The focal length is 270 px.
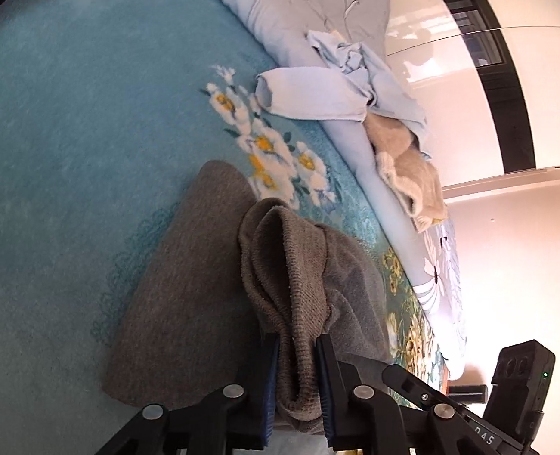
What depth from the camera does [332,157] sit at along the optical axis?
402mm

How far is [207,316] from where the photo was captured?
0.474ft

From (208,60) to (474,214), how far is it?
334.1cm

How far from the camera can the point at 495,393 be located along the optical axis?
14.9 cm

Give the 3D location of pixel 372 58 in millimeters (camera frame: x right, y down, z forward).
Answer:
(176, -349, 432)

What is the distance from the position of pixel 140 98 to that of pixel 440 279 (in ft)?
2.54

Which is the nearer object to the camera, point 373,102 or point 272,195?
point 272,195

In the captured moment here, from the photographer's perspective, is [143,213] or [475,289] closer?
[143,213]

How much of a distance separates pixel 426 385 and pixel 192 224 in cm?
20.1

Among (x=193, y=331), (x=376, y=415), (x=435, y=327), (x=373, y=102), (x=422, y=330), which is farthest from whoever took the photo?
(x=435, y=327)

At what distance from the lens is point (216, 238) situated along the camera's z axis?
16.5 cm

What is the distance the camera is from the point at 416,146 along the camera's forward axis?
528 mm

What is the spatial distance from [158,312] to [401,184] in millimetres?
431

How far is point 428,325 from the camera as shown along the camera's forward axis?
656mm

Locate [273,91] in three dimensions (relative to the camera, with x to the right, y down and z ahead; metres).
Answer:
(-0.010, -0.168, 0.296)

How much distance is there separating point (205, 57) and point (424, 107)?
5.340 feet

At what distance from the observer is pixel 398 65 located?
4.208 ft

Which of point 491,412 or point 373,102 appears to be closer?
point 491,412

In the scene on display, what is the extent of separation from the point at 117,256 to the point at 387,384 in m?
0.21

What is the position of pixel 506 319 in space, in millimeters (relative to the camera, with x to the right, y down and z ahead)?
(2147, 769, 1706)

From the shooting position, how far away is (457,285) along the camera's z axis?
102.1cm

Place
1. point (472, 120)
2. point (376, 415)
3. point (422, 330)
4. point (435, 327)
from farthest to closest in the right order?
point (472, 120)
point (435, 327)
point (422, 330)
point (376, 415)

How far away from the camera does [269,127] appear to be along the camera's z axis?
0.30 metres
